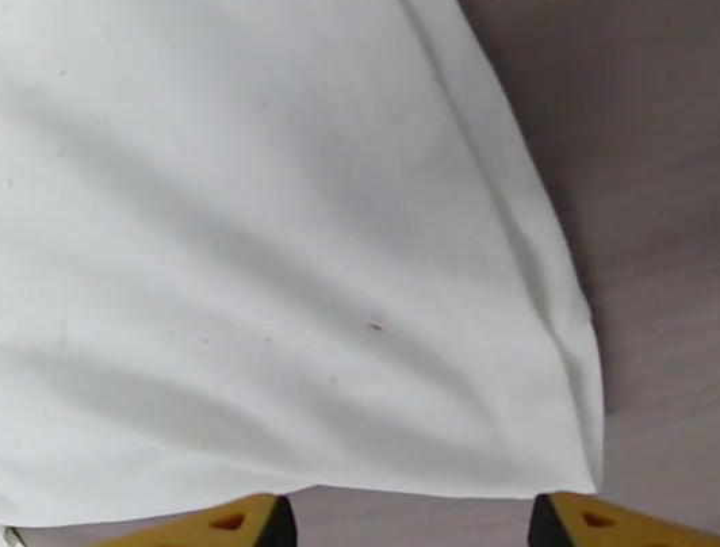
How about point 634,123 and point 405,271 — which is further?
point 405,271

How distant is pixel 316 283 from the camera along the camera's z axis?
0.160 m

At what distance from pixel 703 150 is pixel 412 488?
5.01 inches

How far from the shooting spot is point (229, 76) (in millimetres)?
154

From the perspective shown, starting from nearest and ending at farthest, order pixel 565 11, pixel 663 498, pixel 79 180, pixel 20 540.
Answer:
pixel 565 11, pixel 663 498, pixel 79 180, pixel 20 540

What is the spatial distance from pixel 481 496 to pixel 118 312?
0.141 meters

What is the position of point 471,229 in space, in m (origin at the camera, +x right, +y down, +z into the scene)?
(0.027, -0.011, 0.139)

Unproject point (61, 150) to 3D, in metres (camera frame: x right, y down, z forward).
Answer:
(-0.115, -0.044, 0.190)

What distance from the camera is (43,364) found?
23.1cm

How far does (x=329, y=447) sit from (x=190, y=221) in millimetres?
83

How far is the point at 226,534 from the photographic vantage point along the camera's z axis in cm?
7.7

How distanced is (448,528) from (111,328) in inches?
5.52

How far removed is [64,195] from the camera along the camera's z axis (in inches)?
7.68

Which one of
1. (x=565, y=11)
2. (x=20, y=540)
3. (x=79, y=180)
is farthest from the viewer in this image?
(x=20, y=540)

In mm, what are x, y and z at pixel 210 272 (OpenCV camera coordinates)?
(-47, 0, 174)

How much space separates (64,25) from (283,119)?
10.8 cm

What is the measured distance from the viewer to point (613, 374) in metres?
0.135

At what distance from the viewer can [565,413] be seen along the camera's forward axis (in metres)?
0.143

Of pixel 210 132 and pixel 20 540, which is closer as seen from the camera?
pixel 210 132

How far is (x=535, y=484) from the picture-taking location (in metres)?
0.152

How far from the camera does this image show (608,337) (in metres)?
0.133

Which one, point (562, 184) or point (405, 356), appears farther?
point (405, 356)

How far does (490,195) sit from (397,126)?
0.029 meters
